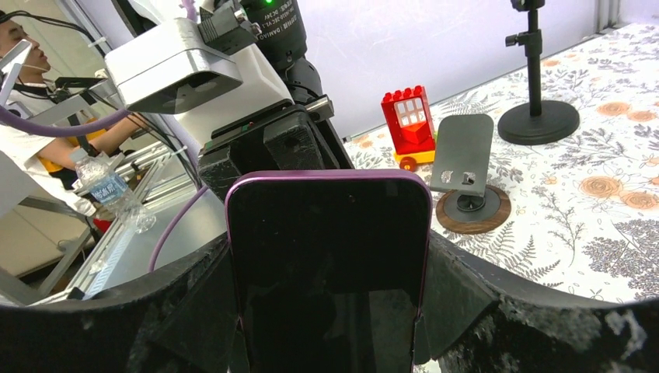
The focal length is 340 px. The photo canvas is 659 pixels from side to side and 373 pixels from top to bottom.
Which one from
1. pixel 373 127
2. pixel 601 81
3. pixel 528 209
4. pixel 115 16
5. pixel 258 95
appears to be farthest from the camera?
pixel 373 127

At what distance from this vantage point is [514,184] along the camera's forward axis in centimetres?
45.5

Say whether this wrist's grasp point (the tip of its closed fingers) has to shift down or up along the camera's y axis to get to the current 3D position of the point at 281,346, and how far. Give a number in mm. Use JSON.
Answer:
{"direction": "down", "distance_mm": 41}

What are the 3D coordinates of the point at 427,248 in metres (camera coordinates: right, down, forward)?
(0.033, 0.020, 0.118)

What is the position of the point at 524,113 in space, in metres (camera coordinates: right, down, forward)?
(0.312, -0.125, 0.544)

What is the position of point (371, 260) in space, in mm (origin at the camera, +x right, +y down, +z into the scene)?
(14, 25, 118)

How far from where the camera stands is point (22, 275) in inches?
101.30

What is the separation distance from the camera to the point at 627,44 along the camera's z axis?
2.039 ft

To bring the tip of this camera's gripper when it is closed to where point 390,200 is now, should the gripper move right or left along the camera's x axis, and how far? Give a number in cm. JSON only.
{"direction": "right", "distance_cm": 2.0}

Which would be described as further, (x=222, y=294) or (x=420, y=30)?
(x=420, y=30)

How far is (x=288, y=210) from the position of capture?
0.371ft

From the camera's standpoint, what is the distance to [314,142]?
0.164 meters

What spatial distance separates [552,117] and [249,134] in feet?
1.688

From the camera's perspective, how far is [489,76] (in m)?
0.792

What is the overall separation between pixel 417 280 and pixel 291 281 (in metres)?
0.045

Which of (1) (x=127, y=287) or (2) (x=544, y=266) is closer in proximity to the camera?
(1) (x=127, y=287)

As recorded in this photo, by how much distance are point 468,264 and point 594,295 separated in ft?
1.005

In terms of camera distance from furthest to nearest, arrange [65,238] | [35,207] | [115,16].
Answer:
1. [65,238]
2. [35,207]
3. [115,16]

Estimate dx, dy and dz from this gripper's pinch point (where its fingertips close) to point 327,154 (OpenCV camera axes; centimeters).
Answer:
(-0.2, -3.8, 3.3)

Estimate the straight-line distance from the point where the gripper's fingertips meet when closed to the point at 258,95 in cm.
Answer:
8.0

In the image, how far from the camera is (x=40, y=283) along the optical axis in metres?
2.416

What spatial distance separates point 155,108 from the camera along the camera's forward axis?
0.147m

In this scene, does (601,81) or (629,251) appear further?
(601,81)

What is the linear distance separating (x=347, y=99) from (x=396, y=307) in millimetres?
723

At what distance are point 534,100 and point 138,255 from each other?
2.599 feet

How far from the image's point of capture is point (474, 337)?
0.276ft

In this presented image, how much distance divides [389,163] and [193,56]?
0.513 meters
